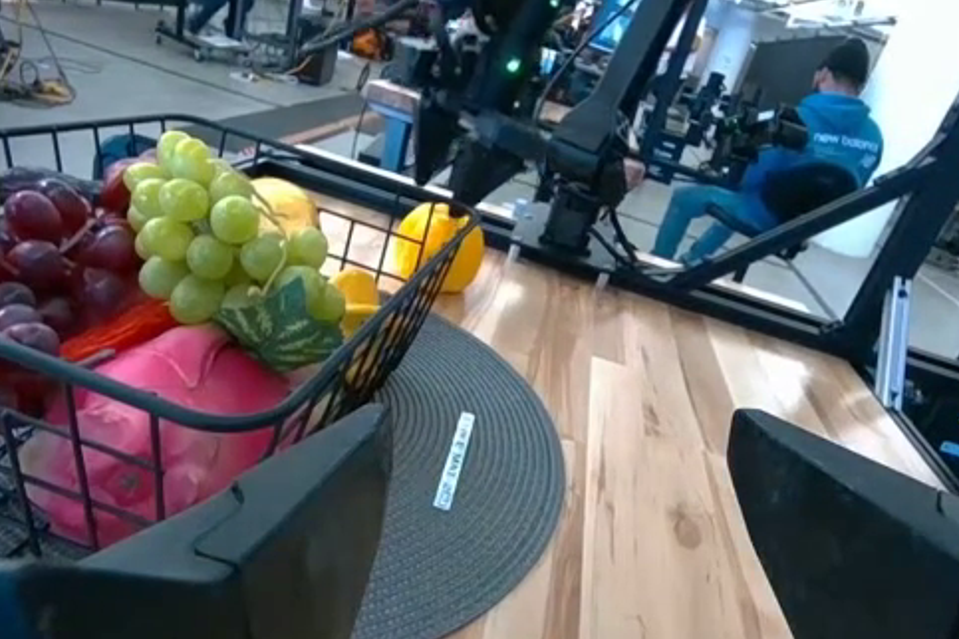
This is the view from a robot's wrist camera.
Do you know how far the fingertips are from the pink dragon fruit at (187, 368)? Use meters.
Approx. 0.194 m

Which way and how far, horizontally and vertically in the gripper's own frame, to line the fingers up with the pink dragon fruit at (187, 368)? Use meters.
0.137 m to the left; 0.044 m down

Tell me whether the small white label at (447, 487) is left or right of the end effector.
Left

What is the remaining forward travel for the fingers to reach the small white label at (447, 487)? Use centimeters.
Approx. 21.9 cm

